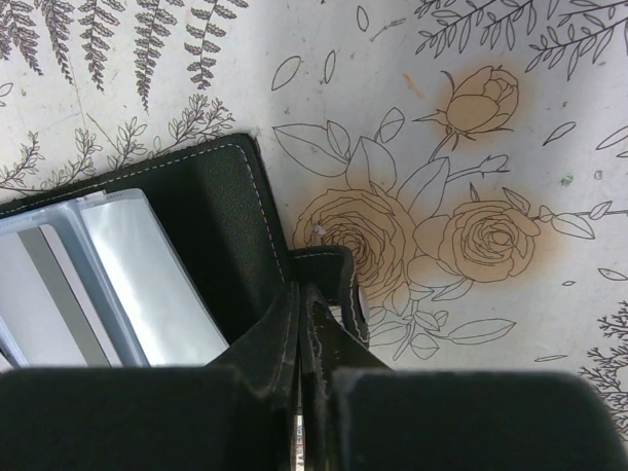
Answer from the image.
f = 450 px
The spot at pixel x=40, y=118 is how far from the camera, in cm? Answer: 16.0 centimetres
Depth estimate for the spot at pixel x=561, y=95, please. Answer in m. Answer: 0.115 metres
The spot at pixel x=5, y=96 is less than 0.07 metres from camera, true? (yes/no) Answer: no
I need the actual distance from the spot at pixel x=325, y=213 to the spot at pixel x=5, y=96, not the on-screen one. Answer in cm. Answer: 12.7 centimetres
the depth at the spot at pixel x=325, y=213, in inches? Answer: 5.6 inches
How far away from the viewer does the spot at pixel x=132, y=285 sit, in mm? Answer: 161 millimetres
